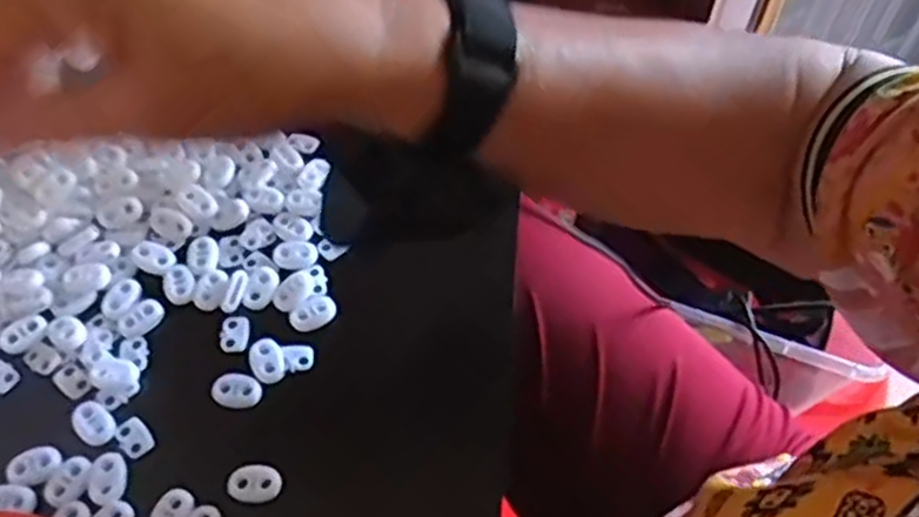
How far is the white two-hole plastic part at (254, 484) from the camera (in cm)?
35.7
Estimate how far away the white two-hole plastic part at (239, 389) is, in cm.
38.1
